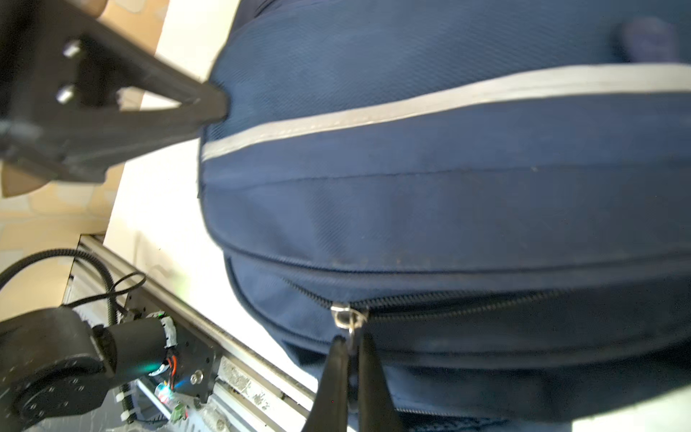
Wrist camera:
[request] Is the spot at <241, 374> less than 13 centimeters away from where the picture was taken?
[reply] No
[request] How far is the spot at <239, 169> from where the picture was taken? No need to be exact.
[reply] 11 centimeters
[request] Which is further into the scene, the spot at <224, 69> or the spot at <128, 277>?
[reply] The spot at <128, 277>
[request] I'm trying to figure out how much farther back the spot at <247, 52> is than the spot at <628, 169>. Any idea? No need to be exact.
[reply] 5 centimeters
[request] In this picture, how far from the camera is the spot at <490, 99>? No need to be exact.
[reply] 7 centimeters
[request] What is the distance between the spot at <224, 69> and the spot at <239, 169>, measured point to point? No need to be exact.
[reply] 6 centimeters
